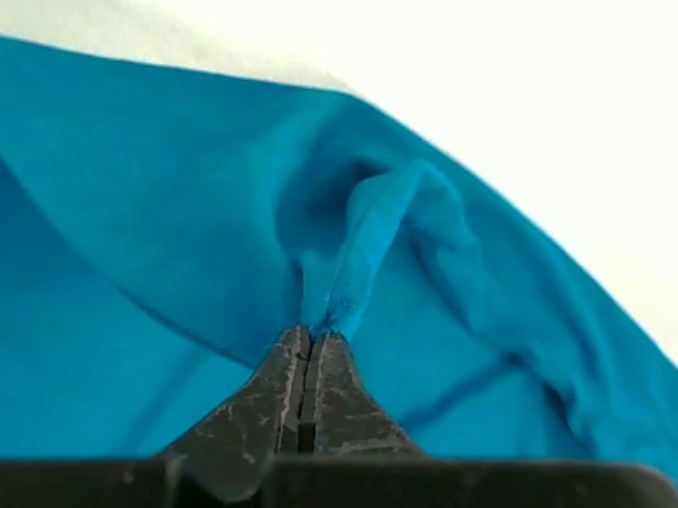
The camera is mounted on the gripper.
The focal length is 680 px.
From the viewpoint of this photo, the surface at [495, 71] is 35 centimetres away.
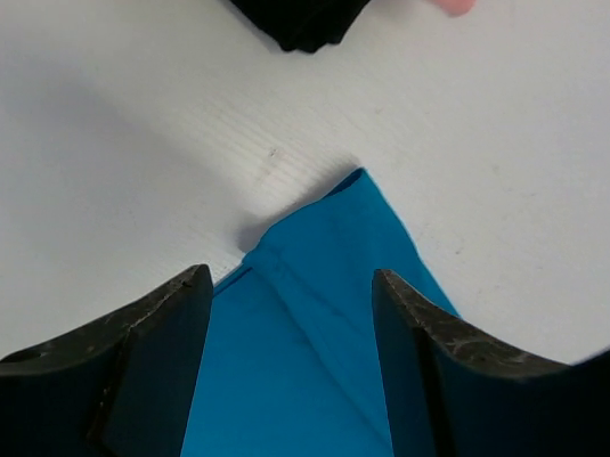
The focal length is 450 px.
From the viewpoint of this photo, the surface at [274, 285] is 27 centimetres away.
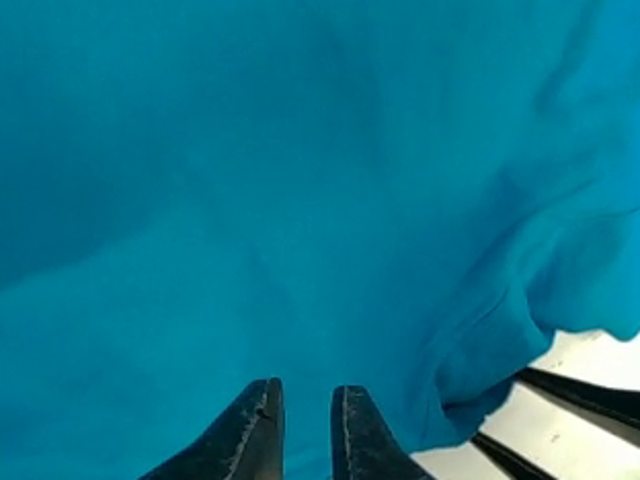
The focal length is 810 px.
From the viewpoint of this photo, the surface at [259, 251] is 20 centimetres away.
